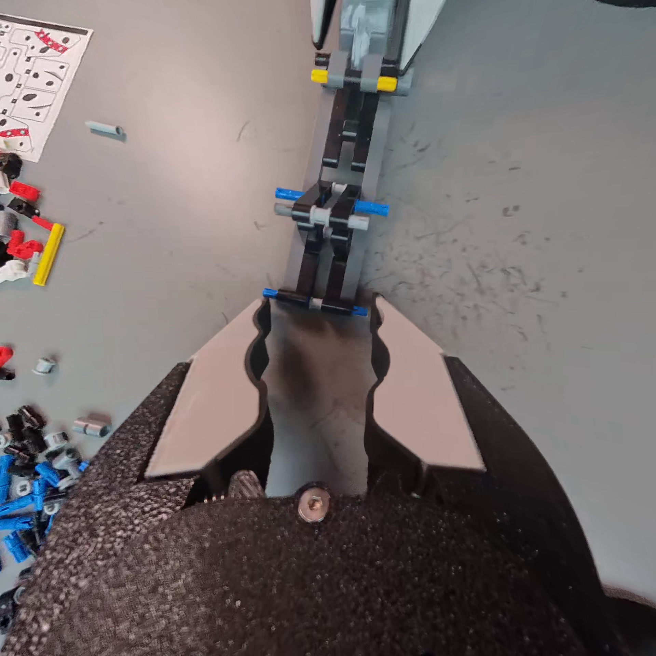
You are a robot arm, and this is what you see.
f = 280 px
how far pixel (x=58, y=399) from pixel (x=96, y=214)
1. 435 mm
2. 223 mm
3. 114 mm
3
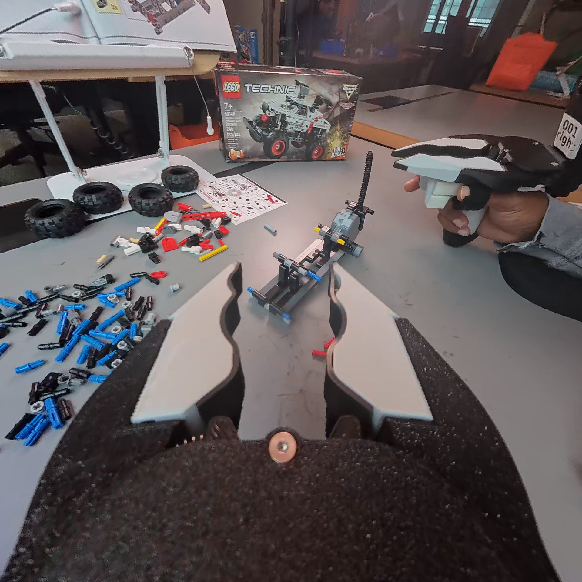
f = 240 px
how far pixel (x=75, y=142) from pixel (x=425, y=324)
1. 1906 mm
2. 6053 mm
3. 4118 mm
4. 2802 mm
4
